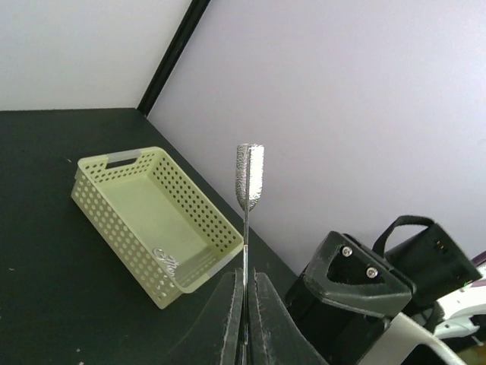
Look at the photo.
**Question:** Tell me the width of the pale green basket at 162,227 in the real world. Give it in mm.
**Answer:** 294

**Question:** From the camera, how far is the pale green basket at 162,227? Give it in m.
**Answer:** 0.62

